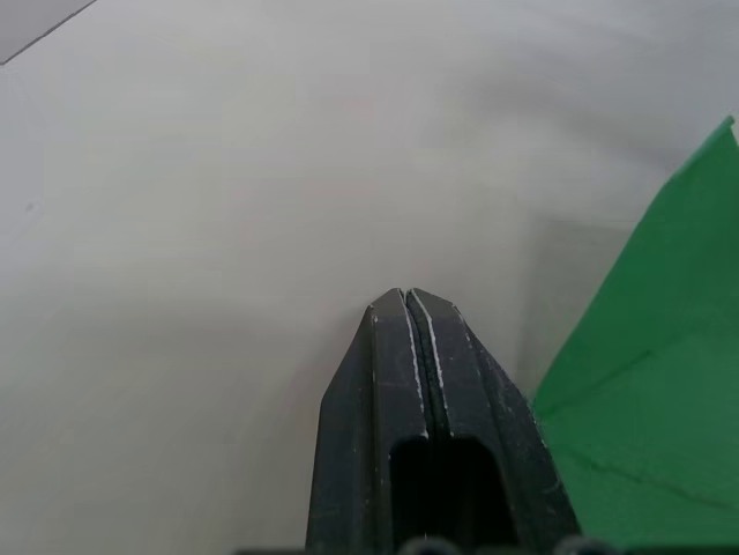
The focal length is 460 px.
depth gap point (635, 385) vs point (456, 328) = 21 mm
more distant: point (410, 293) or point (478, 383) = point (410, 293)
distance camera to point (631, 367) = 95 mm
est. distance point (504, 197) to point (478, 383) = 73 mm
